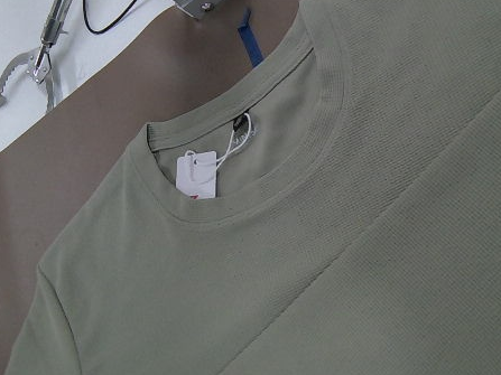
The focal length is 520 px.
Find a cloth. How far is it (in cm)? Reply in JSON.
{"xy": [397, 297], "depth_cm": 31.2}
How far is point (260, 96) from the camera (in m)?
0.38
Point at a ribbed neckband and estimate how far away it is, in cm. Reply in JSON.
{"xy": [313, 31], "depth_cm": 36.4}
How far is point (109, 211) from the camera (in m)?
0.45
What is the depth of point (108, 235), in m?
0.44
